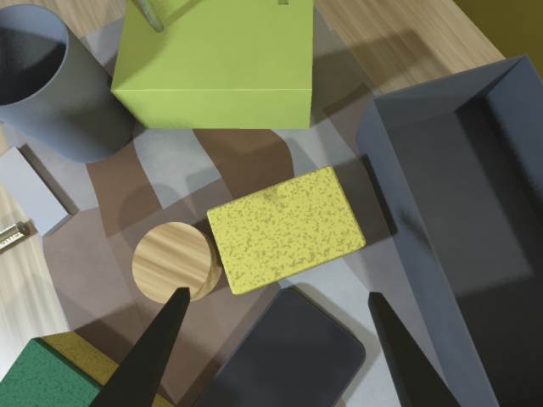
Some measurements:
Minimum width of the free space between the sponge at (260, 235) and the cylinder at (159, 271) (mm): 5
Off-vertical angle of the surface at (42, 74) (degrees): 0
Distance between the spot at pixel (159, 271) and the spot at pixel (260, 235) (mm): 74
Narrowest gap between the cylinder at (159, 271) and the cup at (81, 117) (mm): 94
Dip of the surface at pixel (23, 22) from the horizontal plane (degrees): 90
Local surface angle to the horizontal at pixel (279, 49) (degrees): 0
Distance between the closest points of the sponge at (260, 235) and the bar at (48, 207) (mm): 126
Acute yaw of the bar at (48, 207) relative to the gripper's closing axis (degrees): 45
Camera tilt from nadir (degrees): 15
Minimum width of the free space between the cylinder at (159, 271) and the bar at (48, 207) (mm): 84
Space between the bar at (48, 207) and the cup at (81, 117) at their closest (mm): 25
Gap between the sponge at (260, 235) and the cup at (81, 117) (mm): 112
